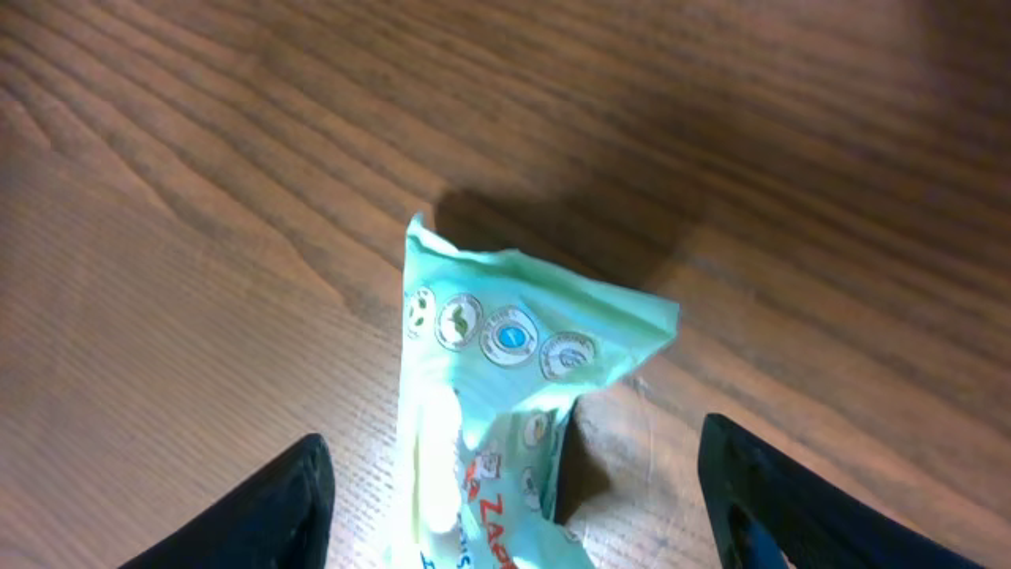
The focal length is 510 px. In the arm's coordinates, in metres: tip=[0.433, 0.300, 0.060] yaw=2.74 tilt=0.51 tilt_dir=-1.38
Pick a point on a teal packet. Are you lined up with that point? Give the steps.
Teal packet: at (528, 334)
Spot straight below the gripper: (557, 401)
Gap right in the image ≈ -0.002 m
Gap up in the image ≈ 0.022 m
Image right, in the arm's axes = (cos(yaw), sin(yaw)) = (cos(2.74), sin(2.74)) = (-0.920, 0.391)
Image up, in the arm's axes = (-sin(yaw), cos(yaw)) = (-0.391, -0.920)
Move = gap right × image right + gap up × image up = -0.002 × (-0.920, 0.391) + 0.022 × (-0.391, -0.920) = (-0.007, -0.021) m
New position = tip + move = (0.433, 0.300) + (-0.007, -0.021) = (0.426, 0.279) m
Length of the move = √((-0.007)² + (-0.021)²) = 0.022 m
Lined up (within 0.02 m)? 0.022 ≥ 0.02, so no
